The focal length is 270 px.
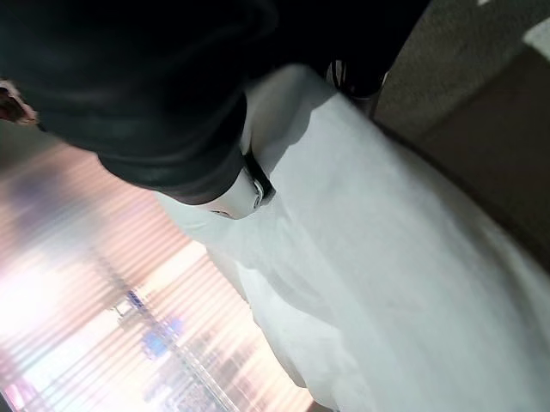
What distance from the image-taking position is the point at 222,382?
4.463ft

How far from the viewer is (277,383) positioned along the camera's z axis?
138.7 centimetres

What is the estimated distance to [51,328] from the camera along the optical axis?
1357 mm

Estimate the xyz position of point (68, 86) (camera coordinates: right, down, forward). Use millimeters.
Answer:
(-76, -52, 106)

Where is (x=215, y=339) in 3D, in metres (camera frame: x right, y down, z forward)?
(-0.245, 0.632, 1.421)

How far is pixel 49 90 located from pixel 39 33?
0.087ft

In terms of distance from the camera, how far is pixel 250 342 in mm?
1437

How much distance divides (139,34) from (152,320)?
5.098 feet

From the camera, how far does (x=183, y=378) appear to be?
1.35 metres

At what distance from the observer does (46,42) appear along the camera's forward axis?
7.2cm

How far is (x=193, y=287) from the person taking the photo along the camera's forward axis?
1.50 m

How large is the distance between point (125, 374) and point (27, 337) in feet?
1.70

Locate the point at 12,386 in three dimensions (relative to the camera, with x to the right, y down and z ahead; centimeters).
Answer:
(-118.0, 79.5, 125.9)

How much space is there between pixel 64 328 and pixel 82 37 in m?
1.71

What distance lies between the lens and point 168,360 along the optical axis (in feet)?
4.49

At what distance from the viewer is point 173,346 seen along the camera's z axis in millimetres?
1390

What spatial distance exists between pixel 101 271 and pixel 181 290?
441 mm
